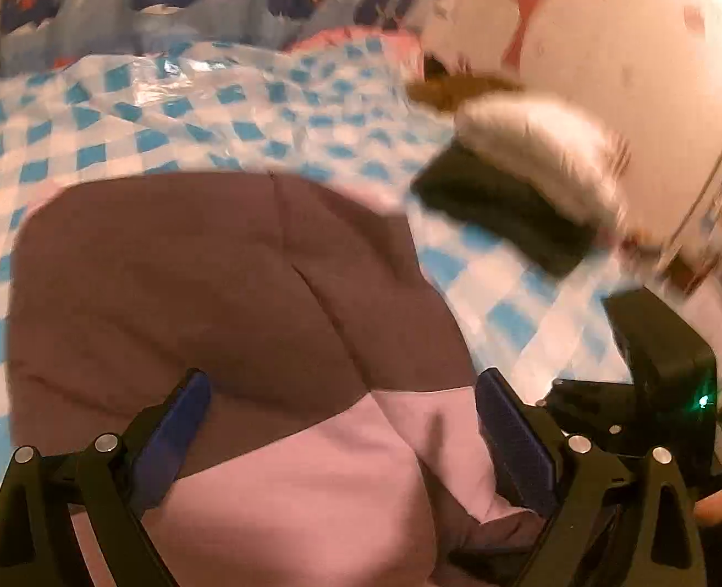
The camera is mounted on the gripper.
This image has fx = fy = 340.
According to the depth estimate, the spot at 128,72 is forty-four centimetres from the camera.
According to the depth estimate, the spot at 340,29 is ninety-six centimetres from the camera.
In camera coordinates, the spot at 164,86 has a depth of forty-nine centimetres.
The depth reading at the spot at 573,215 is forty-three centimetres.
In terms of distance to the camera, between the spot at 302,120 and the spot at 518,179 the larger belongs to the spot at 302,120.
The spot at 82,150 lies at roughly thirty-nine centimetres from the camera.
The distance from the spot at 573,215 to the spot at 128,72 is eighty-four centimetres.
